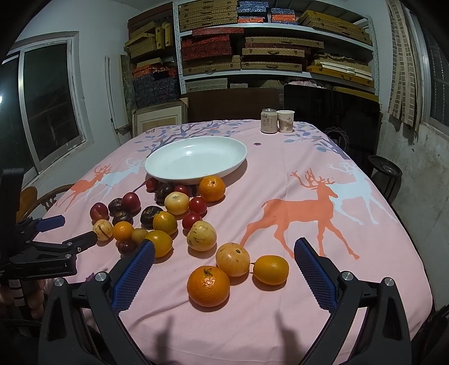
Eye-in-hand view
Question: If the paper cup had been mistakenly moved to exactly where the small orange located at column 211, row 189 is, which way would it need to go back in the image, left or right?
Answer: right

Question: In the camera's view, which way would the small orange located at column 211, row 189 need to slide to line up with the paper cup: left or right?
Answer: right

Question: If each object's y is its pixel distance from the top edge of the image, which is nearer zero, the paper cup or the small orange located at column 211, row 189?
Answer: the paper cup

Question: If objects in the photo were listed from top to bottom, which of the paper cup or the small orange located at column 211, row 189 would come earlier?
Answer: the paper cup

